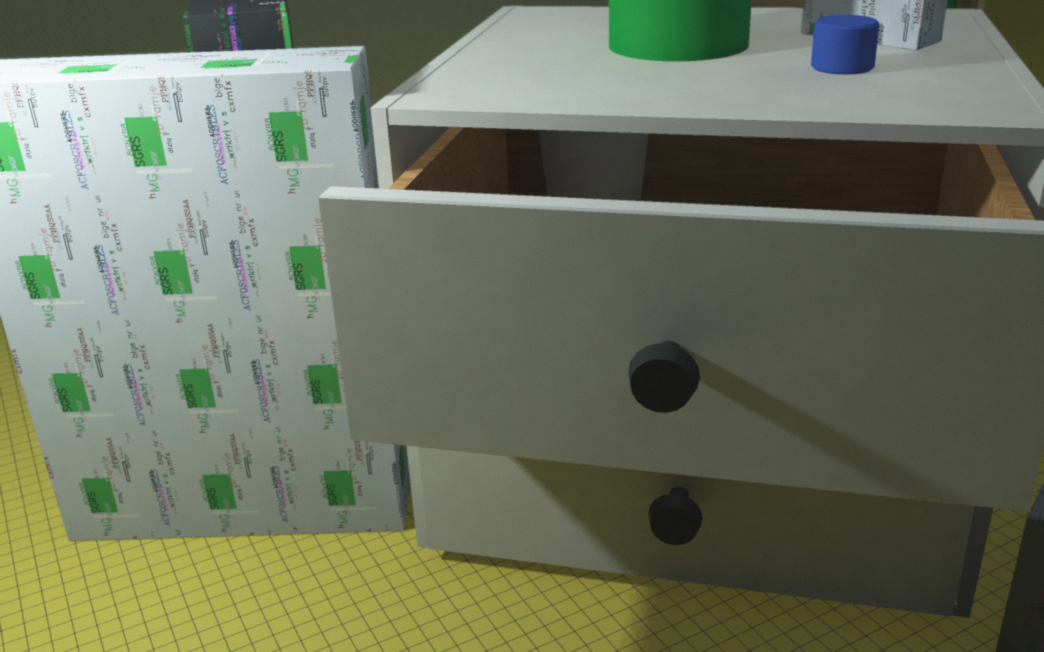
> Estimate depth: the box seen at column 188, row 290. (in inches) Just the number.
22
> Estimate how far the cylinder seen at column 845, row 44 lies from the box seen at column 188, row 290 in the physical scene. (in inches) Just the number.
14
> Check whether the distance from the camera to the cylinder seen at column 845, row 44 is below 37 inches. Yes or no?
Yes.
